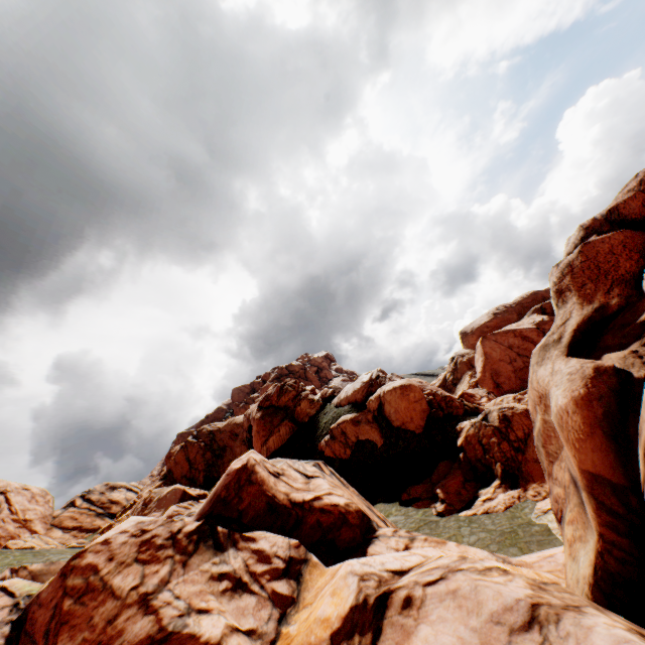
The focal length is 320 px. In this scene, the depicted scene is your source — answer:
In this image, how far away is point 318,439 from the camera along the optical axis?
135 ft

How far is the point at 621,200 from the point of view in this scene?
12984 millimetres

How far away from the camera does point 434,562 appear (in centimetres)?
759

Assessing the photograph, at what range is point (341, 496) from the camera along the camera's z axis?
14.7m

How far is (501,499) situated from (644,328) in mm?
16720

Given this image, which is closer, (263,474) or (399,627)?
(399,627)

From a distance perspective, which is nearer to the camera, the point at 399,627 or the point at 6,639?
the point at 399,627

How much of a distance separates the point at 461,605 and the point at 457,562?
4.03ft

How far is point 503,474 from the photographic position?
22953 mm

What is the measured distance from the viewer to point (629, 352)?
27.9 ft

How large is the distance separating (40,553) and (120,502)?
4451 centimetres

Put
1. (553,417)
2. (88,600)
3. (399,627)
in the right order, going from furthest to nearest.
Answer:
(88,600) > (553,417) > (399,627)

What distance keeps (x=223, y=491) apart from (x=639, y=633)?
12144 millimetres

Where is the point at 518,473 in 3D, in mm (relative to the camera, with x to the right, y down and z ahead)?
(13552, 10417, 22297)

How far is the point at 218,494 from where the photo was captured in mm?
12945

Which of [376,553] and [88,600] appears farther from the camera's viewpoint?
[376,553]

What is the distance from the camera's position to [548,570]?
1111cm

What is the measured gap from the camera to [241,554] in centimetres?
998

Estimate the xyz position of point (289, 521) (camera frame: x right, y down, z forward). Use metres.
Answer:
(-1.30, 7.91, 12.82)

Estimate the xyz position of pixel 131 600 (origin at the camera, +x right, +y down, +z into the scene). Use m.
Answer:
(-4.84, 7.04, 8.18)

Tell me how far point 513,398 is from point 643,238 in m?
26.8

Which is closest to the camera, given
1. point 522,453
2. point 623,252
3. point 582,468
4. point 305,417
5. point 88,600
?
point 582,468

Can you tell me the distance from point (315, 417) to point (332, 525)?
108ft
